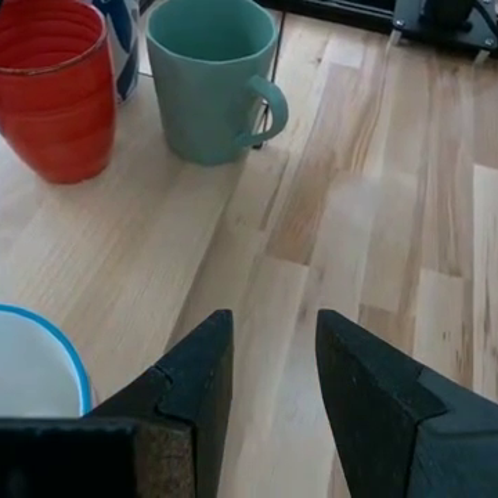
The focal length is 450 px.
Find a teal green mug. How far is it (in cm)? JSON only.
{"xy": [210, 35], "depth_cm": 33.5}
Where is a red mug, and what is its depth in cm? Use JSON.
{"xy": [35, 56], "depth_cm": 30.4}
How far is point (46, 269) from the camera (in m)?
0.293
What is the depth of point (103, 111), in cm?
29.3
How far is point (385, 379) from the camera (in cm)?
7.0
